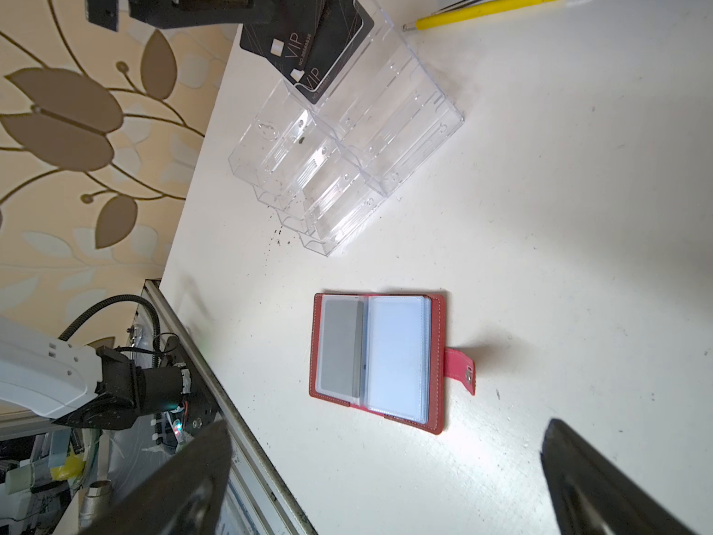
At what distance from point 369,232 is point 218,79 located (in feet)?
2.004

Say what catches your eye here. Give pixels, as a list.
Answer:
- single clear tray (362, 152)

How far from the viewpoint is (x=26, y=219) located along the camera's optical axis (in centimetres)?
59.9

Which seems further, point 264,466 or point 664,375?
point 264,466

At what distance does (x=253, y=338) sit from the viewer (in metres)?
0.421

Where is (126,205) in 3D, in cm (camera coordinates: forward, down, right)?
(68.3, -12.1, -47.2)

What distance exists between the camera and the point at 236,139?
0.523 m

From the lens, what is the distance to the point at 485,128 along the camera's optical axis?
24.9 centimetres

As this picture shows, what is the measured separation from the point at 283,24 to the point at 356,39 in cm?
6.2

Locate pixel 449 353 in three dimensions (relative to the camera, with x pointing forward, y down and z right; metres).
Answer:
(0.242, 0.064, 0.075)

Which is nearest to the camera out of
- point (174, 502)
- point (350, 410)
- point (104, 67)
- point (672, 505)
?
point (174, 502)

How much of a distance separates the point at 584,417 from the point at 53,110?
830 millimetres

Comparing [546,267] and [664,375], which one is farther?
[546,267]

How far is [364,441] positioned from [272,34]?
341 millimetres

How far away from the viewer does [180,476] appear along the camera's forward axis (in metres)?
0.079

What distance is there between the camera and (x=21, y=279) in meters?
0.627

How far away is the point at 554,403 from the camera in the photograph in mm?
194

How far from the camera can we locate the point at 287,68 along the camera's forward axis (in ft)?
0.908
